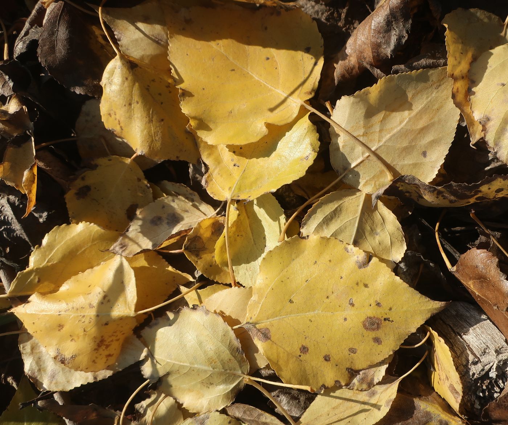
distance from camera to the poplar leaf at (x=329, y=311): 19.3 centimeters
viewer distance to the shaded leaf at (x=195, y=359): 20.4 centimeters
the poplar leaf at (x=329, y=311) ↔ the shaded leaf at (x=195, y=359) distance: 5.3 centimeters
